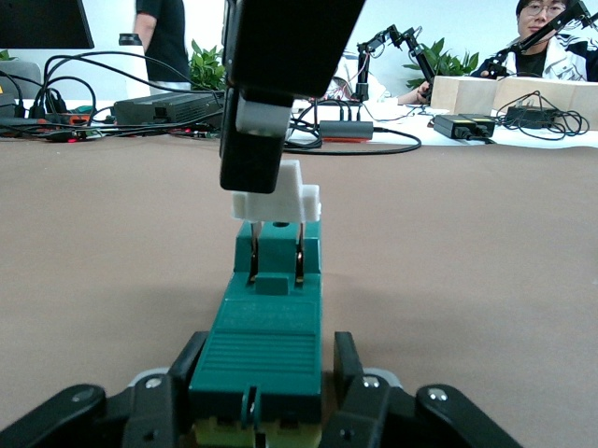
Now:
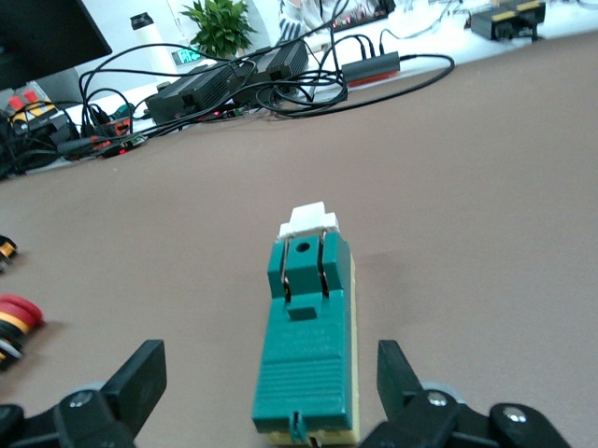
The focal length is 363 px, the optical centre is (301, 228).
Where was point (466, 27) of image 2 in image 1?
[429, 126]
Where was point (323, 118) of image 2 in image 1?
[297, 156]
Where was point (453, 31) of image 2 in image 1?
[417, 125]
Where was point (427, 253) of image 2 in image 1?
[399, 274]
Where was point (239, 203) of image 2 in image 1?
[198, 202]
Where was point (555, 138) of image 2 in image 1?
[513, 208]
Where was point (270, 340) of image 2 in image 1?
[227, 309]
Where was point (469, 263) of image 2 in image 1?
[442, 288]
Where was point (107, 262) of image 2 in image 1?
[21, 227]
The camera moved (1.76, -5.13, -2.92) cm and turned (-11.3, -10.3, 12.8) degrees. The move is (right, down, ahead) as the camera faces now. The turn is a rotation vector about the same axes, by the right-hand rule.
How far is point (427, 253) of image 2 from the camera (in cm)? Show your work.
In image 1: (399, 274)
Lens distortion: small
Corrected for the turn = (399, 274) rotated by (11.3, 10.3, -12.8) degrees = (473, 171)
Parallax in y = 171 - 253 = -82 px
Pixels from centre = 171 - 228 = -57 px
Depth = (focal length * move down - pixels from centre * move ahead) / parallax = (363 * (-5.13) - (-57) * (-2.92)) / (-82) = (-1862.19 - 166.44) / (-82) = -2028.63 / (-82) = 24.7 cm
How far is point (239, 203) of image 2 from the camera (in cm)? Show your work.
In image 1: (198, 202)
Lens distortion: small
Corrected for the turn = (198, 202) rotated by (11.3, 10.3, -12.8) degrees = (252, 147)
Parallax in y = 147 - 203 = -56 px
Pixels from centre = 147 - 228 = -81 px
Depth = (focal length * move down - pixels from centre * move ahead) / parallax = (363 * (-5.13) - (-81) * (-2.92)) / (-56) = (-1862.19 - 236.52) / (-56) = -2098.71 / (-56) = 37.5 cm
